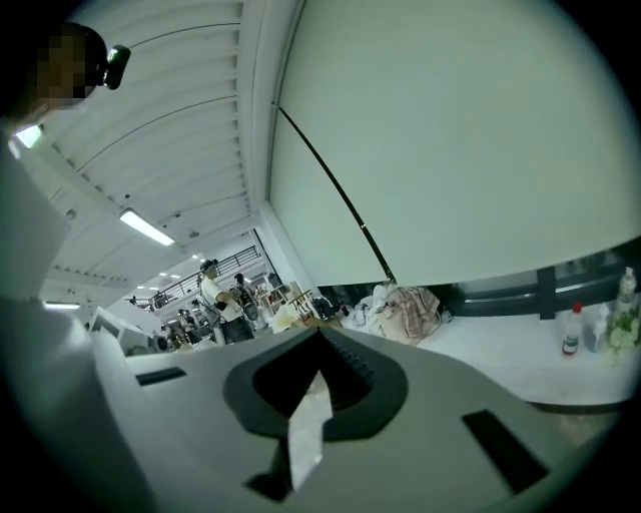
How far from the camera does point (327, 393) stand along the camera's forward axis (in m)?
1.134

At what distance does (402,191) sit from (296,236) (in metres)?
1.801

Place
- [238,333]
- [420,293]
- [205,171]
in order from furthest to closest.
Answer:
[205,171] > [238,333] > [420,293]

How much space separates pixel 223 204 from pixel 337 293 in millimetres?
2657

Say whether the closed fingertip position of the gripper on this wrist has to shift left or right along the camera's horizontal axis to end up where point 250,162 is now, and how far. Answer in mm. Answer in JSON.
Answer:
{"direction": "left", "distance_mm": 938}

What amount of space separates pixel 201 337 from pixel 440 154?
503.1cm

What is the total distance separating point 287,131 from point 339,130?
0.727 meters

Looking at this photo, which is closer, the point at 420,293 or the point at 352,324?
the point at 420,293

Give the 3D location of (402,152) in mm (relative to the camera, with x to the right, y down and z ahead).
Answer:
(375, -455, 567)

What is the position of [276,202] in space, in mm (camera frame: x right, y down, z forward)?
(-728, -837, 2435)

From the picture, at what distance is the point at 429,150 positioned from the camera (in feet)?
1.534

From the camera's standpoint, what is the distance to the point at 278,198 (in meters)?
2.260

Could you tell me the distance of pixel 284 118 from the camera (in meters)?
1.145

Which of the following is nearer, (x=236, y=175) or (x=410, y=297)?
(x=410, y=297)

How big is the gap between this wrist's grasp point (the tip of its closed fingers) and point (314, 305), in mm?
1559

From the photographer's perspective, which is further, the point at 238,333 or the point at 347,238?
the point at 238,333

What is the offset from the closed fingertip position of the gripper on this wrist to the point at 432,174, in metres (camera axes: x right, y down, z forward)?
(0.479, -0.379, 0.402)

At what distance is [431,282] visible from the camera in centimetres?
72.7

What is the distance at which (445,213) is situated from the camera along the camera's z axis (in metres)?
0.534

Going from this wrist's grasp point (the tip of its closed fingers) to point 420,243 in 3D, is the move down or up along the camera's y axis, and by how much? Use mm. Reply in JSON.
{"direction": "up", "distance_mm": 97}

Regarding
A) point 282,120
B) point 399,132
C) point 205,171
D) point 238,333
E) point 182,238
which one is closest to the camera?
point 399,132

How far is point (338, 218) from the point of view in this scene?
3.984ft

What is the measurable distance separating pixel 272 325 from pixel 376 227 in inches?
117.50

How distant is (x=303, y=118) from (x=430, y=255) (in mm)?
1304

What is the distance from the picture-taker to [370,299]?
148.8cm

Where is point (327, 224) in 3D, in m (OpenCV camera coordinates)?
(0.066, -0.257, 1.398)

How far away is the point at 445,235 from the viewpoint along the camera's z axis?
572 mm
